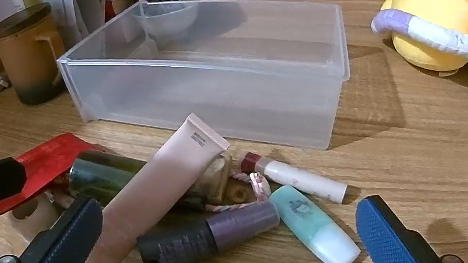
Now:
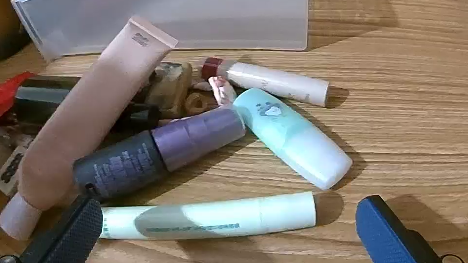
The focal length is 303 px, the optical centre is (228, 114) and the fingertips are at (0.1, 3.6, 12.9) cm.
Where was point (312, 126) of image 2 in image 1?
[331, 222]
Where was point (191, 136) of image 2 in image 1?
[238, 226]
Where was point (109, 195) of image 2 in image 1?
out of view
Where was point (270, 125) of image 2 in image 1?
[300, 219]
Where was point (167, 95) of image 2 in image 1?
[213, 184]
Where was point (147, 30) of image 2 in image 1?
[204, 131]
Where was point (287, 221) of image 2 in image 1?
out of view
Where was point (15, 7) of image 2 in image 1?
[60, 67]
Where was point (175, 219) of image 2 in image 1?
out of view
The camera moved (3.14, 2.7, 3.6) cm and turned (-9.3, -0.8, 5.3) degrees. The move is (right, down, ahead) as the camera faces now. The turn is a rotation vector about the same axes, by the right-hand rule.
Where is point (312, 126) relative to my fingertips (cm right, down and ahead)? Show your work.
In image 1: (331, 222)
Lens distortion: too large to triangulate
Depth ~ 14.4 cm
Right of the camera = (x - centre x) * depth / focal length = (312 - 228) * 14.4 / 303 = 4.0 cm
Down from the camera = (y - centre y) * depth / focal length = (126 - 114) * 14.4 / 303 = 0.6 cm
From the fingertips = (right, down, depth) - fingertips = (4.0, 0.6, 14.4) - (0.1, 3.6, 12.9) = (3.9, -3.0, 1.5) cm
Between the fingers? no
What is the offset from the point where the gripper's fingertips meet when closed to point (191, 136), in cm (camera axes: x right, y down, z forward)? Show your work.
In image 1: (238, 226)
Lens distortion: small
Without the rotation = (238, 226) rotated by (9.3, 0.8, -5.3) degrees = (249, 171)
Disparity in x = 249 - 191 = 58 px
Pixels from centre = 249 - 228 = 21 px
Depth = (focal length * move right - pixels from centre * move ahead) / disparity = (303 * 3.14 - 21 * 3.6) / 58 = (951.42 - 75.6) / 58 = 875.82 / 58 = 15.1 cm
Right of the camera = (x - centre x) * depth / focal length = (191 - 228) * 15.1 / 303 = -1.8 cm
Down from the camera = (y - centre y) * depth / focal length = (136 - 114) * 15.1 / 303 = 1.1 cm
From the fingertips = (right, down, depth) - fingertips = (-1.8, 1.1, 15.1) - (0.1, 3.6, 12.9) = (-1.9, -2.5, 2.2) cm
Between the fingers? no
